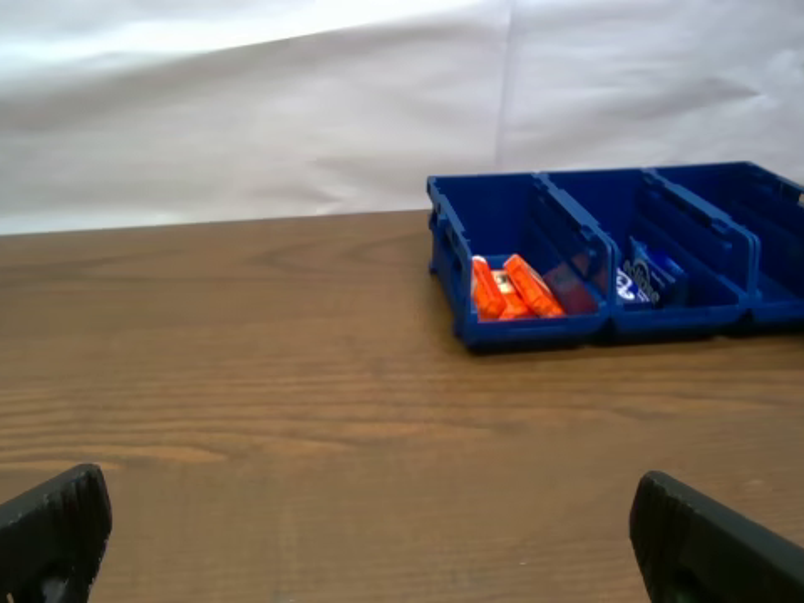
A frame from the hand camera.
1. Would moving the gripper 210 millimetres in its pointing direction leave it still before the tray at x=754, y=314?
yes
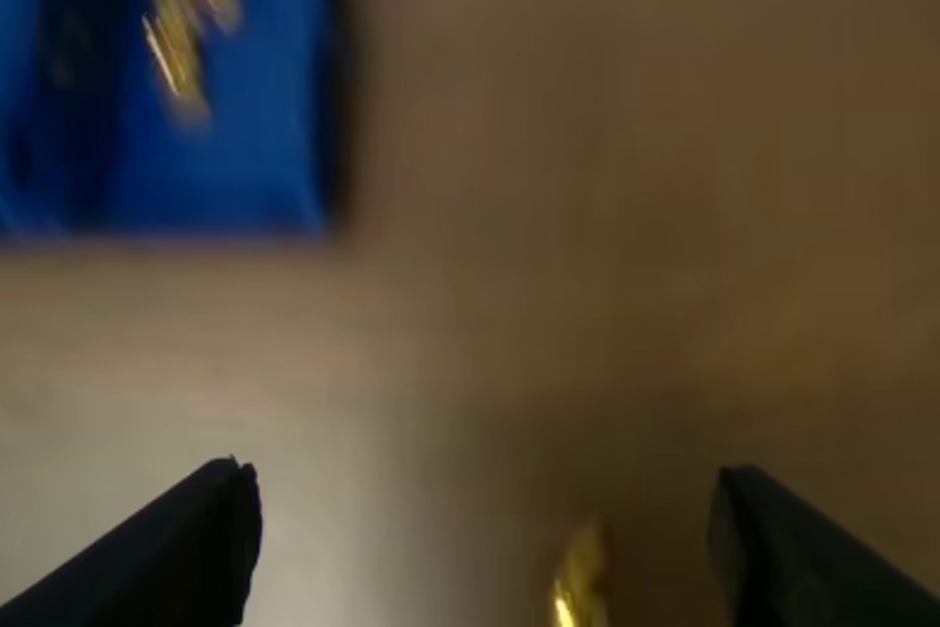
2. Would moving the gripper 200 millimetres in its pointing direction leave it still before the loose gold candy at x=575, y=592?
no
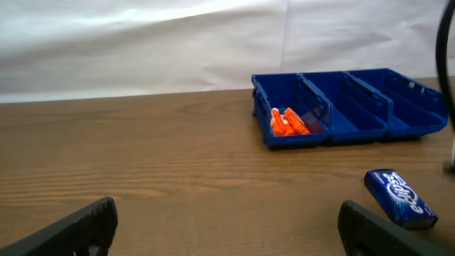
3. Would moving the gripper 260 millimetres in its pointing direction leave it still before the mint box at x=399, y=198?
no
